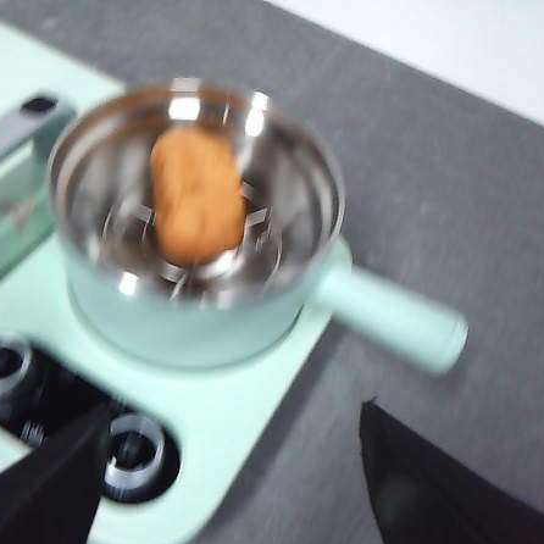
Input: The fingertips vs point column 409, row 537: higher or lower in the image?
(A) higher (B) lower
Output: A
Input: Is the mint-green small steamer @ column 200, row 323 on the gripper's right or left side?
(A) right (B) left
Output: B
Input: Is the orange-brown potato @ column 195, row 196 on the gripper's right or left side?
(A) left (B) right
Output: A
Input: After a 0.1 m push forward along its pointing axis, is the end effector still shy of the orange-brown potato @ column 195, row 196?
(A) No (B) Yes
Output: B
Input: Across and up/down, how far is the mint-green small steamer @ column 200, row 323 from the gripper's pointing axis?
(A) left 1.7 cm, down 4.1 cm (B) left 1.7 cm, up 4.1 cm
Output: A
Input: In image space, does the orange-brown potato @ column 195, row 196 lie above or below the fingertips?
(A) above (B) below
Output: A
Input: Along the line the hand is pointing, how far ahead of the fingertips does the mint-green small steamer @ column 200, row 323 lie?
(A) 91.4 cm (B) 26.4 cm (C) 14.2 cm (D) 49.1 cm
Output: C
